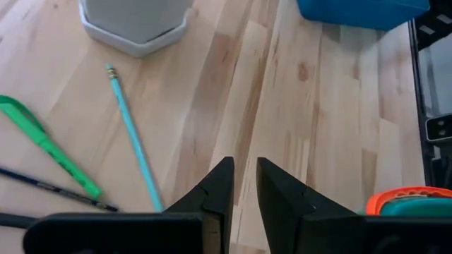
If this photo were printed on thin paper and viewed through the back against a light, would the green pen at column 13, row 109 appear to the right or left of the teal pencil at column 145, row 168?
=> right
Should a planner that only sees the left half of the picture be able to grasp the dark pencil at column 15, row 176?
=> yes
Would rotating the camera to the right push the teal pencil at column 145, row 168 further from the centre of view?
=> yes
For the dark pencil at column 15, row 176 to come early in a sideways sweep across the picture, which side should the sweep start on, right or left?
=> left
